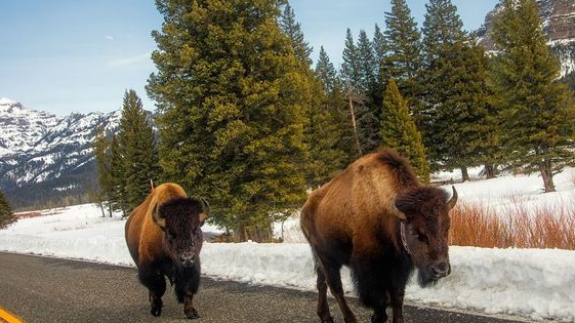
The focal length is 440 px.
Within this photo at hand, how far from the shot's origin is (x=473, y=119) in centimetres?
3505

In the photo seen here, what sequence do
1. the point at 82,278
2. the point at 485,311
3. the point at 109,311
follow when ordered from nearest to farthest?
the point at 485,311, the point at 109,311, the point at 82,278

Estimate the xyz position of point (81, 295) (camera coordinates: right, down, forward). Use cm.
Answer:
(-411, 272, 933)

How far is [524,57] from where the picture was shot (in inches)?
969

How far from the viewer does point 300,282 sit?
8094mm

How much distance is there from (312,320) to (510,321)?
240cm

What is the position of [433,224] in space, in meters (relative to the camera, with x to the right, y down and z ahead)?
(1.30, 0.56, 3.81)

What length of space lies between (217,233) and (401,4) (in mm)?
27459

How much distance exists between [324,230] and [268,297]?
2.51 m

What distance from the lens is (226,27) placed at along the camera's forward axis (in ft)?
55.2

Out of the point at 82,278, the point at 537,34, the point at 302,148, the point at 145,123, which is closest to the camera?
the point at 82,278

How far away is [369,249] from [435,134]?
1366 inches

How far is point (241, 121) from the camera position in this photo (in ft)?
51.9

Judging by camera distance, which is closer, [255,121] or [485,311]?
[485,311]

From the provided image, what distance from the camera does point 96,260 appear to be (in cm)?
1583

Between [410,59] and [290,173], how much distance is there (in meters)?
27.1

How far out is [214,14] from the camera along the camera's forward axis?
1671cm

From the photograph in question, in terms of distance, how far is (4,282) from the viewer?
41.1 ft

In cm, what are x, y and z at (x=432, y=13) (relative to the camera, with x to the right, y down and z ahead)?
(1281, -1303, 3897)

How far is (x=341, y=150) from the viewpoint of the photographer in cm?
3748

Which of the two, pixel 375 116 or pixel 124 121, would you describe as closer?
pixel 375 116

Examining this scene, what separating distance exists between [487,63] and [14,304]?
126 feet

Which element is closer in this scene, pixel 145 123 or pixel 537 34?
pixel 537 34
